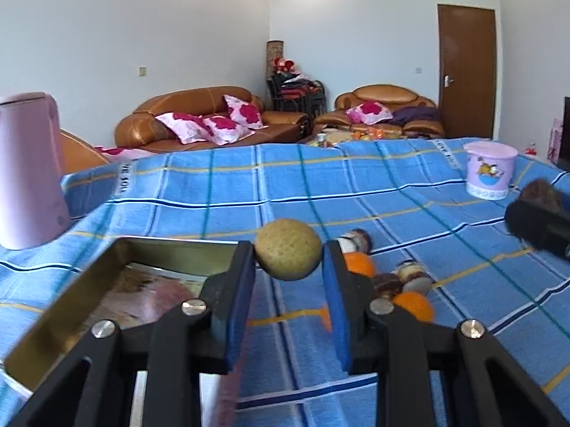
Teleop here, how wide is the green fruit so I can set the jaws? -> Around 26 millimeters.
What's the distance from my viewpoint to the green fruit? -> Around 112 millimeters.
